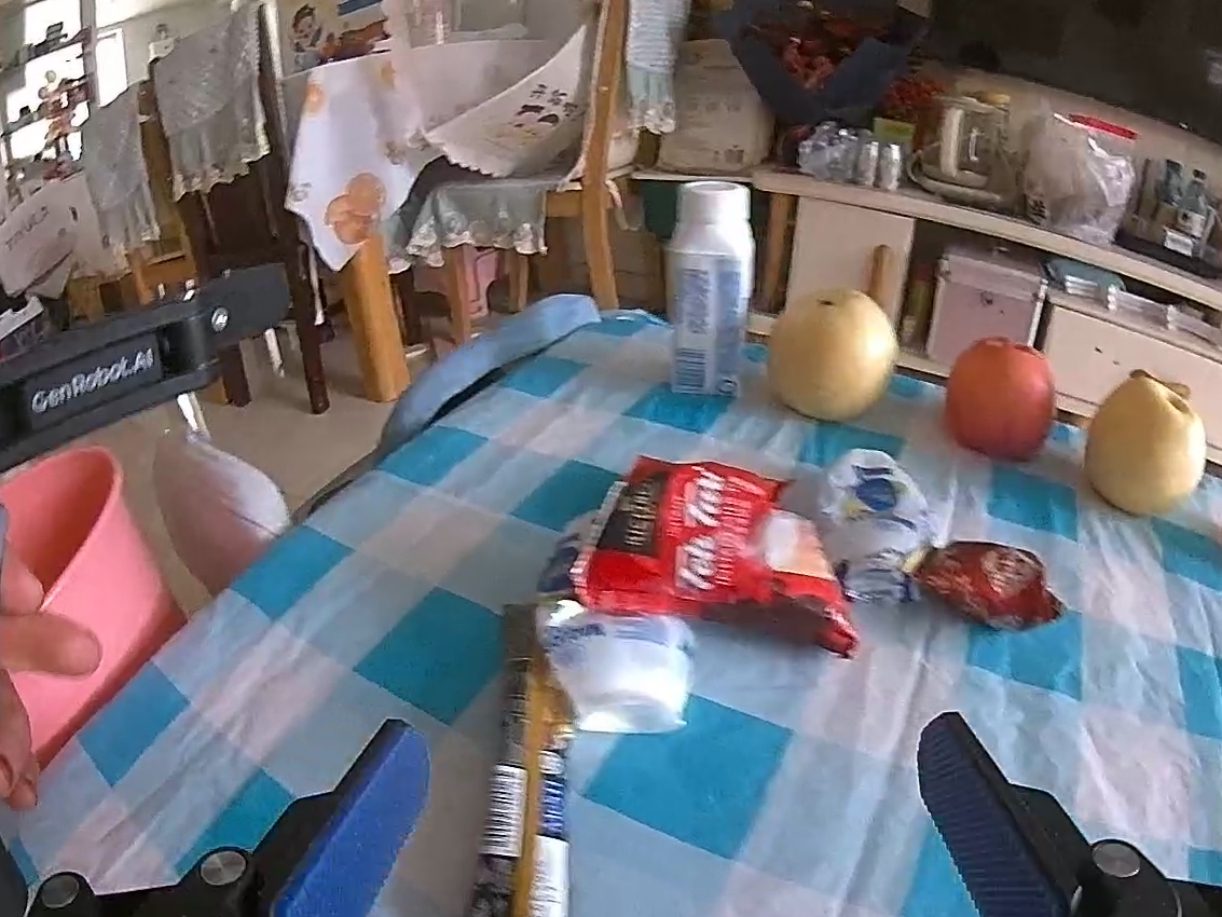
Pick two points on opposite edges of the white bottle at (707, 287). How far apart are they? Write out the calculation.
Physical size ≈ 4.8 cm
Edges: (671, 287), (751, 287)
Apparent size = 751 − 671 = 80 px
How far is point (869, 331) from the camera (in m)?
0.365
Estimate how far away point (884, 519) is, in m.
0.289
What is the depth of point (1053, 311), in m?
1.119
